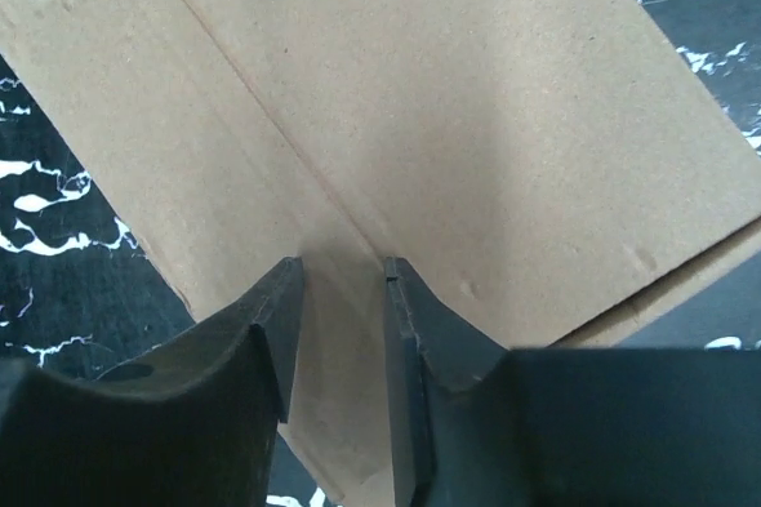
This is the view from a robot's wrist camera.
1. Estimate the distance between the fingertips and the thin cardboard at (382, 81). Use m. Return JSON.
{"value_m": 0.051}
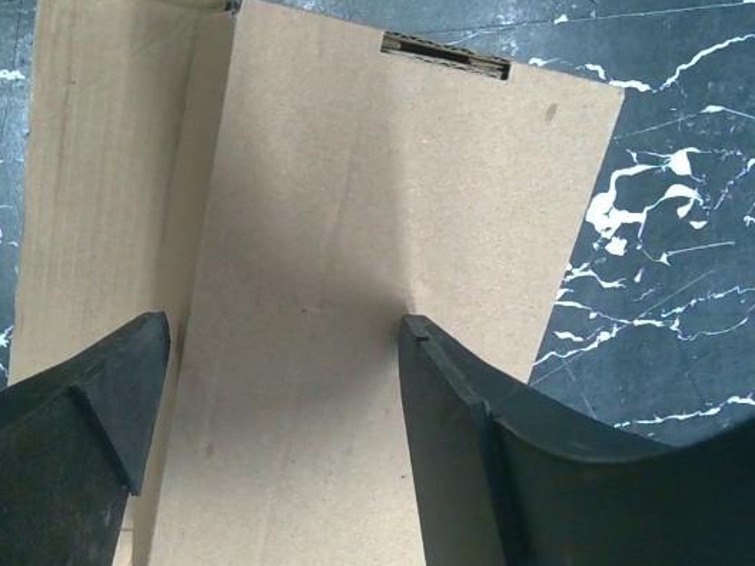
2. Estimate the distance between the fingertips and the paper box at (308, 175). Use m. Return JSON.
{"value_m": 0.038}
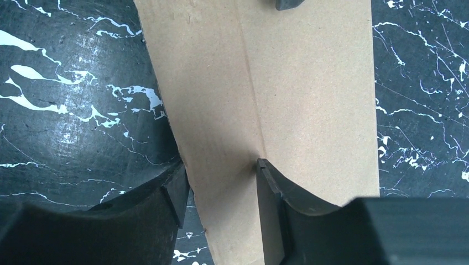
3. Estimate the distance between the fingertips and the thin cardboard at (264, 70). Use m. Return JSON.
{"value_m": 0.061}
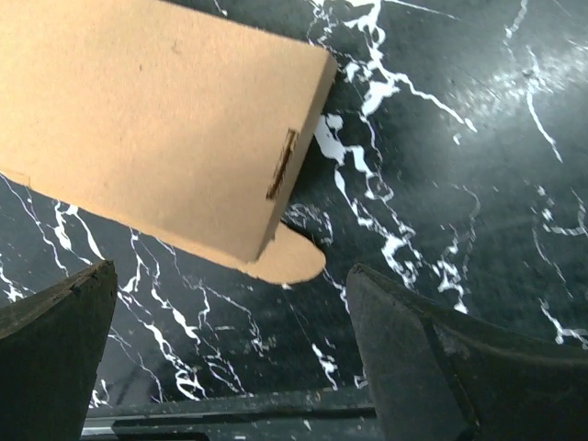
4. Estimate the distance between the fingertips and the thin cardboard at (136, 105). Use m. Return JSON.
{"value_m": 0.082}
